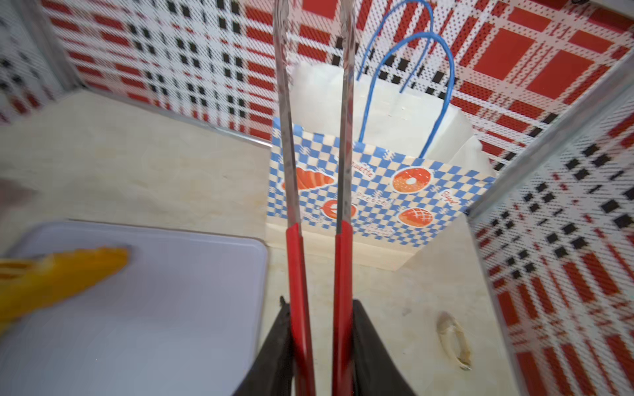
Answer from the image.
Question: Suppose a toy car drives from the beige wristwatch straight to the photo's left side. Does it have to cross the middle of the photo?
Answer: yes

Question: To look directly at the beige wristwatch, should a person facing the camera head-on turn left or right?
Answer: left

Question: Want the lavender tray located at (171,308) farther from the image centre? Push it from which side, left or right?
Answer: right

